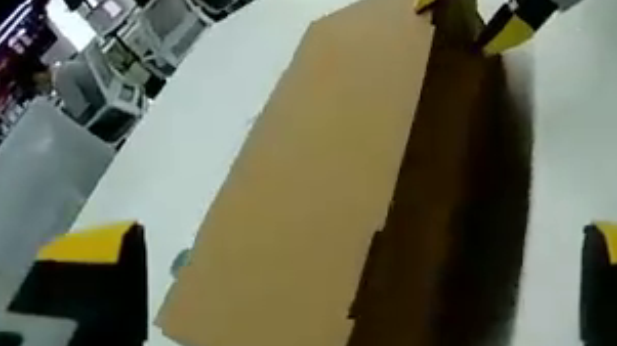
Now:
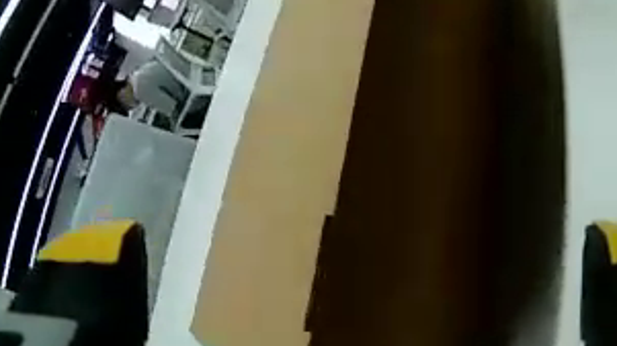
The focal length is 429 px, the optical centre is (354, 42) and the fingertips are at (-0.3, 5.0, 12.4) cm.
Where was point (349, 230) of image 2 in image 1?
[384, 257]
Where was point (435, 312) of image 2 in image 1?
[423, 330]
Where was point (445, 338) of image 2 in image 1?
out of view
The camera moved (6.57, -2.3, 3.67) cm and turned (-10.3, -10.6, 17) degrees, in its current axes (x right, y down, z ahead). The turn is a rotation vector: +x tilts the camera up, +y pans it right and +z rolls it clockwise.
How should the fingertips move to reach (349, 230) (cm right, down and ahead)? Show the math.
In image 1: (384, 257)
Lens distortion: large, but it has little effect on this depth
Without the rotation = (384, 257) rotated by (10.3, 10.6, -17) degrees = (510, 146)
Disparity in x = 510 - 349 = 161 px
Pixels from centre = 510 - 354 = 156 px
Depth = (focal length · move right - pixels from centre · move ahead) / disparity = (429 · 6.57 - 156 · 3.67) / 161 = (2818.53 - 572.52) / 161 = 2246.01 / 161 = 14.0 cm
Right of the camera ≈ -0.2 cm
Down from the camera ≈ 6.6 cm
From the fingertips = (right, down, depth) - fingertips = (-0.2, 6.6, 14.0) - (-0.3, 5.0, 12.4) = (0.1, 1.6, 1.6) cm
Between the fingers? no
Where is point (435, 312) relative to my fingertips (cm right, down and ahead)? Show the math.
In image 1: (423, 330)
Lens distortion: too large to triangulate
Estimated depth ≈ 14.5 cm
Right of the camera ≈ 3.2 cm
Down from the camera ≈ 10.8 cm
From the fingertips = (right, down, depth) - fingertips = (3.2, 10.8, 14.5) - (-0.3, 5.0, 12.4) = (3.5, 5.8, 2.1) cm
Between the fingers? no
